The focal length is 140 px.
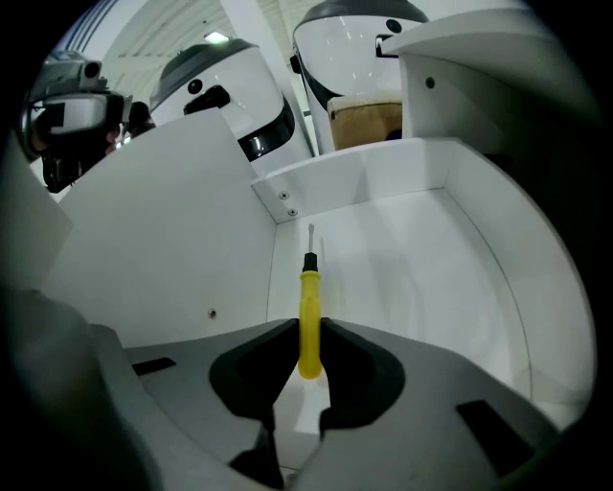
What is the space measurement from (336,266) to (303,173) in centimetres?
12.8

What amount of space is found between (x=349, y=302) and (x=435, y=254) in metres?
0.122

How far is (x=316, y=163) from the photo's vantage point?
6.59 inches

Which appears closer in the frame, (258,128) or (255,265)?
(255,265)

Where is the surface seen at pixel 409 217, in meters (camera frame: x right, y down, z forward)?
(0.142, -0.044, 0.182)

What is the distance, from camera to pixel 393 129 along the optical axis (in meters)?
0.217

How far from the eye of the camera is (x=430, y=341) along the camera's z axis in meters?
0.106

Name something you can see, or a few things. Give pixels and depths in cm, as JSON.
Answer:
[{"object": "white drawer", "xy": [421, 268], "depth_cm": 14.4}, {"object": "screwdriver", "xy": [308, 305], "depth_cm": 11.6}]

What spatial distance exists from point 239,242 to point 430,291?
0.224 metres

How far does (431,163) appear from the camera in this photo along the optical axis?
15.4cm

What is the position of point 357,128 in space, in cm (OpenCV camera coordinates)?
(9.4, -23.5, 23.2)

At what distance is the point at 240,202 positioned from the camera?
0.552ft

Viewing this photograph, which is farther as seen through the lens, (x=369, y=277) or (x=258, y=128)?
(x=258, y=128)

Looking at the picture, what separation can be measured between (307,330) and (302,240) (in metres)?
0.137

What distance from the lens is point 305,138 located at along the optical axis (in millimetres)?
601

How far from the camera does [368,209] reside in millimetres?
208

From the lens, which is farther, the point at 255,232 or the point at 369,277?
the point at 255,232

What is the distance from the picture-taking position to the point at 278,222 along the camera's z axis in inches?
9.61
